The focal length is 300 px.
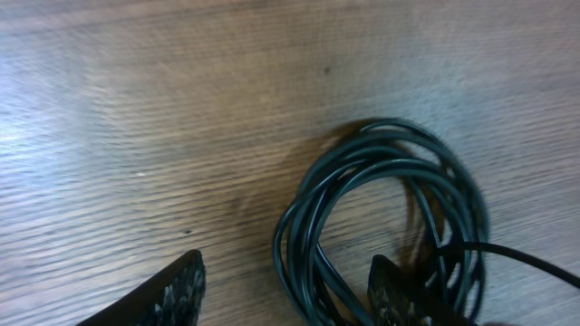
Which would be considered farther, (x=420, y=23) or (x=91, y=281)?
(x=420, y=23)

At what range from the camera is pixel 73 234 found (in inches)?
4.21

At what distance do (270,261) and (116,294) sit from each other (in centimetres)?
6.2

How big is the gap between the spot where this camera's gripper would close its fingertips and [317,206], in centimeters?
2.8

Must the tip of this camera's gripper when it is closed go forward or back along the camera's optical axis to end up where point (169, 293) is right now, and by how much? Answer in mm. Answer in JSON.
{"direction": "back", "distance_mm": 26}

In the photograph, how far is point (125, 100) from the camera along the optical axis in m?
0.105

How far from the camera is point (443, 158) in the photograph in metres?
0.136

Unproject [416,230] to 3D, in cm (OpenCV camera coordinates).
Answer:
(6.3, 3.3, 14.6)

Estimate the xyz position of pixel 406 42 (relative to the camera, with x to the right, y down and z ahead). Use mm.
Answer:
(52, -54, 131)

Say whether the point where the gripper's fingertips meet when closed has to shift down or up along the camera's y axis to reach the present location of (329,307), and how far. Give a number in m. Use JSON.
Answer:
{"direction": "down", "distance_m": 0.030}

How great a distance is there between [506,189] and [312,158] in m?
0.114

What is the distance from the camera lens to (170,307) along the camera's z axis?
70mm

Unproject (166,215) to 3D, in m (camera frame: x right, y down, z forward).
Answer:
(-0.049, 0.020, 0.114)

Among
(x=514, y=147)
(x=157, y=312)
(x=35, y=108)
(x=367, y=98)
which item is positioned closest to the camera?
(x=157, y=312)

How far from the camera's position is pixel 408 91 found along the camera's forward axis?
0.440 feet

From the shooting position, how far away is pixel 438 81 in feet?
0.451

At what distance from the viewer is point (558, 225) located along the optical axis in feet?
0.568

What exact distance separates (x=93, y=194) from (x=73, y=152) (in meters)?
0.016

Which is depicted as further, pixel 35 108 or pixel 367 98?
pixel 367 98

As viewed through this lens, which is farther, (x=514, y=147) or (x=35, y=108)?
(x=514, y=147)

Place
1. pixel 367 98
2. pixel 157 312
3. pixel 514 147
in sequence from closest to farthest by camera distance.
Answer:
pixel 157 312
pixel 367 98
pixel 514 147

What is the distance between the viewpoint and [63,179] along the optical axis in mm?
104

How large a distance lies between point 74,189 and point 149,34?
0.062 m

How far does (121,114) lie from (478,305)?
0.195 metres

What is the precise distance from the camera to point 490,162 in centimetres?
15.3

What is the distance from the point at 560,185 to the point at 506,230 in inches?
1.75

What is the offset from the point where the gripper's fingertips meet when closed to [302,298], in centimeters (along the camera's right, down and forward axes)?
(0.6, 2.1, 2.4)
